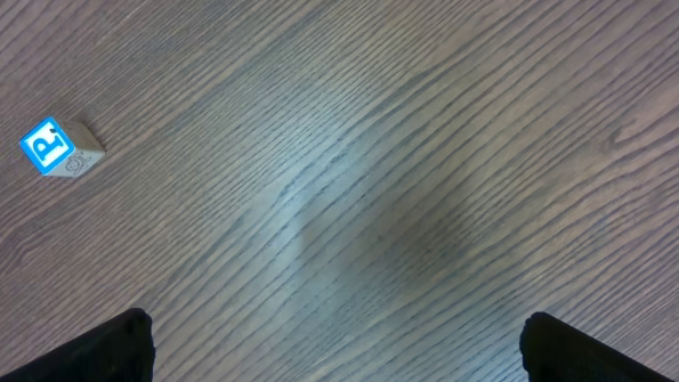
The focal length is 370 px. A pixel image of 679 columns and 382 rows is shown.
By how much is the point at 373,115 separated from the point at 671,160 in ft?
0.688

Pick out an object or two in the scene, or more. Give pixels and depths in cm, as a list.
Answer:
- blue-lettered cube (54, 147): 25.3 cm

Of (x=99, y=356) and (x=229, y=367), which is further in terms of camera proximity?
(x=229, y=367)

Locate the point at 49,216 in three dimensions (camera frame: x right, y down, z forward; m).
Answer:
(-0.223, 0.019, 0.286)

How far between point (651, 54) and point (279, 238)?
292 mm

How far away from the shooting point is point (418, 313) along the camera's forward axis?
0.265 m

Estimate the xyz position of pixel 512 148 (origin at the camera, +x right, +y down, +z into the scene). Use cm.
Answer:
(12.3, -3.0, 25.9)

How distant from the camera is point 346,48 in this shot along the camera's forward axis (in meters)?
0.267

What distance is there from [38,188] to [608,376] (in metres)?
0.358

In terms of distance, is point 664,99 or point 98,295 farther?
point 98,295

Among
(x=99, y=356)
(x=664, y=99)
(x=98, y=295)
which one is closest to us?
(x=99, y=356)

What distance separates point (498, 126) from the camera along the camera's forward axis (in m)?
0.260

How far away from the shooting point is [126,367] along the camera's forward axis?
0.272ft

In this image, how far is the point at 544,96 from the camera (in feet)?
0.844

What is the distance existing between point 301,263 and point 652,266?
0.814ft

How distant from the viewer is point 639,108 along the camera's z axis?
252 mm

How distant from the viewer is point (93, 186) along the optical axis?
283 mm

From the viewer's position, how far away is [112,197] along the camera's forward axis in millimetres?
282
